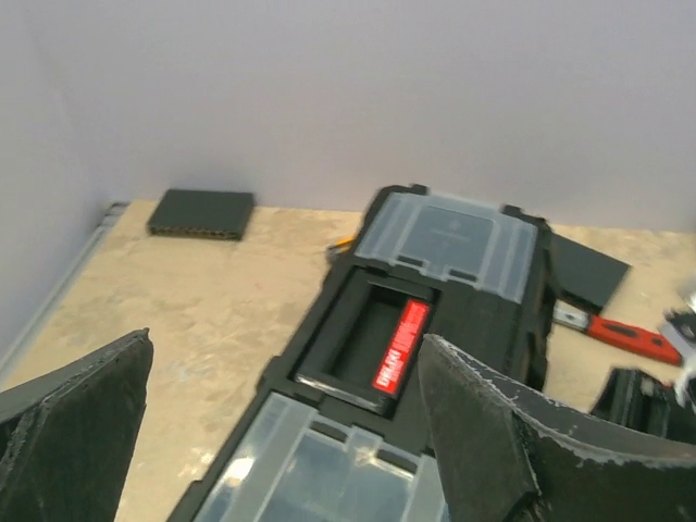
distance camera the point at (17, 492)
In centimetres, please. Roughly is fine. I'd estimate 7 centimetres.
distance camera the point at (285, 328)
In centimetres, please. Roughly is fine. I'd estimate 62 centimetres.
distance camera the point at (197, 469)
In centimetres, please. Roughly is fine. I'd estimate 48 centimetres.
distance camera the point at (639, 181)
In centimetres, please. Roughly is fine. I'd estimate 73 centimetres.
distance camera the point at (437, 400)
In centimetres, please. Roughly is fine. I'd estimate 13 centimetres.
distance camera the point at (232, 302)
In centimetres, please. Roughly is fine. I'd estimate 65 centimetres.
